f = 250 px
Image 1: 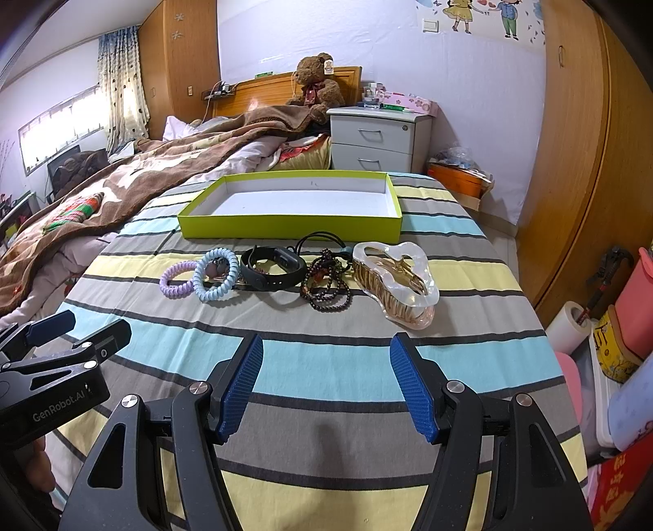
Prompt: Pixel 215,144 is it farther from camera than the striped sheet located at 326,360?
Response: yes

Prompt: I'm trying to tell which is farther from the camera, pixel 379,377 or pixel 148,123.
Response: pixel 148,123

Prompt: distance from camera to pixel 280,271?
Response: 24.6 centimeters

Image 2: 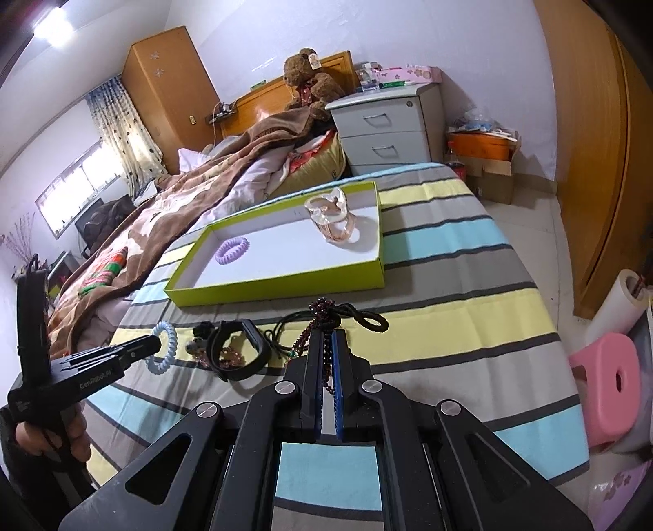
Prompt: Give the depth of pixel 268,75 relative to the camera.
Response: 140.2 centimeters

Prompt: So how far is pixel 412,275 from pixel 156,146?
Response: 297.3 centimeters

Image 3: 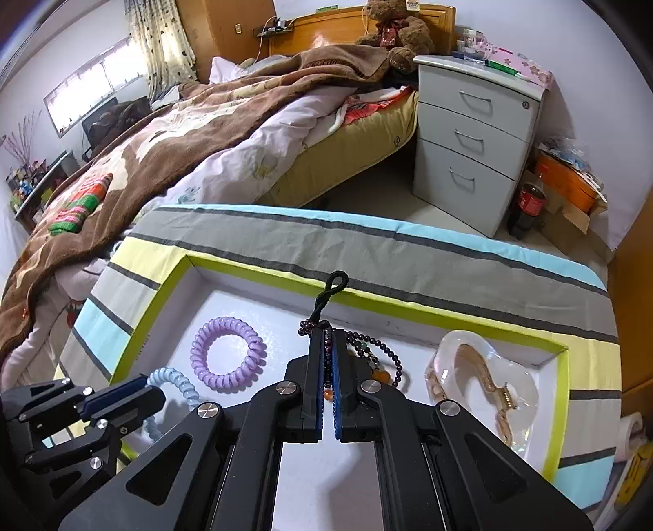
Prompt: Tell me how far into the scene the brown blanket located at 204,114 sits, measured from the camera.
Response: 77.3 centimeters

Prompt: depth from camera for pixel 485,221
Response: 76.8 centimeters

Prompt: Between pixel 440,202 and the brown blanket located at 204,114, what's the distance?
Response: 100.9 centimeters

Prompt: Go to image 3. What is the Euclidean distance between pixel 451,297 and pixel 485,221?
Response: 81.1 centimeters

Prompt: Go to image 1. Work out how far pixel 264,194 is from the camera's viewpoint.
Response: 38.5 centimeters

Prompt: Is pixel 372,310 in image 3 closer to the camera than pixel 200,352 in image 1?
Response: yes

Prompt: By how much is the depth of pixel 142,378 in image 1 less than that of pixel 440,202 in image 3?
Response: 73.6 centimeters

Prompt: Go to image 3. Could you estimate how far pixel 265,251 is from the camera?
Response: 20.8 centimeters

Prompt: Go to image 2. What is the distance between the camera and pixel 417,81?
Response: 83.3 centimeters

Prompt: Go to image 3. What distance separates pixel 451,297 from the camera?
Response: 16.2 centimeters

